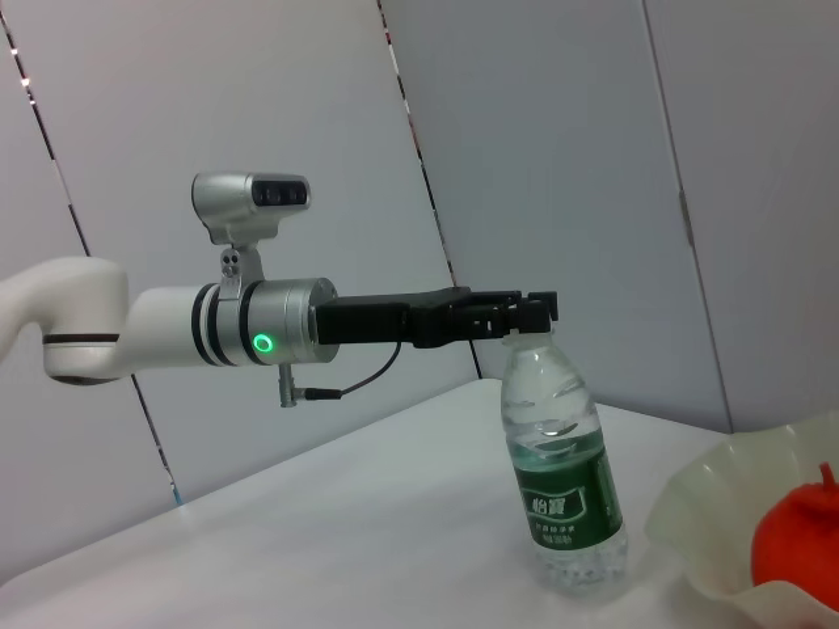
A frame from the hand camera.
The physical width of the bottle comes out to 0.056 metres.
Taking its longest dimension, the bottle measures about 0.171 metres.
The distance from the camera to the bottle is 0.476 metres.
